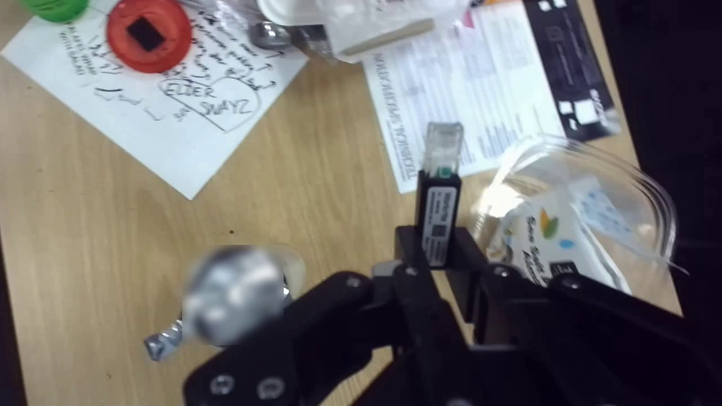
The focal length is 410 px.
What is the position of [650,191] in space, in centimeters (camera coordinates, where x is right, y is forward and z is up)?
(35.5, 50.9, 1.7)

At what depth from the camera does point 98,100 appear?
45.5cm

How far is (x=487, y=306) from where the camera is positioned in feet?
0.409

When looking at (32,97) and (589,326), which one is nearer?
(589,326)

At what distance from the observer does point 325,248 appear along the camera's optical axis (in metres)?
0.474

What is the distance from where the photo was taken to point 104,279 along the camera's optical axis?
17.21 inches

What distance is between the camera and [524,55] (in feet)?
1.687

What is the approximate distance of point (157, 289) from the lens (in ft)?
1.448

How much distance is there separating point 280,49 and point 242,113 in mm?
88

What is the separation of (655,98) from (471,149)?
127.6cm

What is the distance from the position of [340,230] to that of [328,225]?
1.6 cm

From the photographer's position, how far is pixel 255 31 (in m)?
0.478

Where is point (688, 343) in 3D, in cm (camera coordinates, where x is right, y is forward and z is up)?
(7.5, 9.5, -3.2)

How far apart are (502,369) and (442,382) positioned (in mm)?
22

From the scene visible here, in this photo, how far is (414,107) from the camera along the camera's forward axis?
0.496 m

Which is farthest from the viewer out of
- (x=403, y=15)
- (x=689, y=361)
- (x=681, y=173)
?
(x=681, y=173)

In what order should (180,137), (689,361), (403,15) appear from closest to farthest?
(689,361) → (403,15) → (180,137)

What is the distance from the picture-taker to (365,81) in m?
0.495

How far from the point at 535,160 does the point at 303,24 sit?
0.309m

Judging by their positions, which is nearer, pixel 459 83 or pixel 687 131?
pixel 459 83

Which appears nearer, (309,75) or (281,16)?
(281,16)

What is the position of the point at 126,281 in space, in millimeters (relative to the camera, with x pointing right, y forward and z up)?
(-249, 439, -80)

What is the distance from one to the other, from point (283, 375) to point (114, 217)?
17.10 inches
